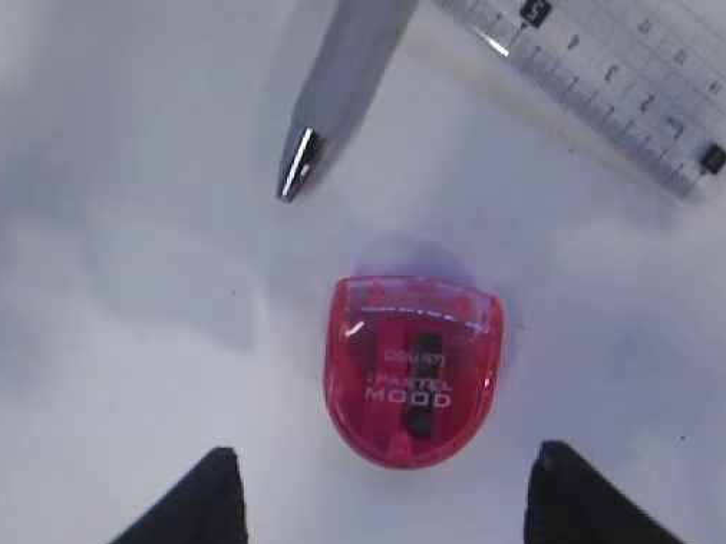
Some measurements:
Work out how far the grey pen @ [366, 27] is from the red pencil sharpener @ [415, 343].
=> 6 cm
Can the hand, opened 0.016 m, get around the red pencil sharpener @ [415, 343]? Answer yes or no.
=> No
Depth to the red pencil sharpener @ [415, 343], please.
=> 14 cm
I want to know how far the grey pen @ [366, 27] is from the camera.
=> 14 cm
